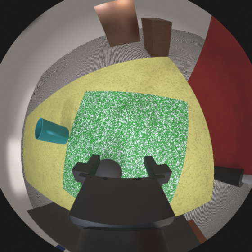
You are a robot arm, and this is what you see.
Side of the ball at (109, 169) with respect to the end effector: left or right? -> Left.
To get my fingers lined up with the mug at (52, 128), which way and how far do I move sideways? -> Left 8.1 in.
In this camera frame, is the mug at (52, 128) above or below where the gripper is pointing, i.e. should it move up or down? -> Up.
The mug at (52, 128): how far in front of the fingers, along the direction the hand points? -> 2.8 in.
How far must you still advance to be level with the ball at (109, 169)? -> 0.4 in.
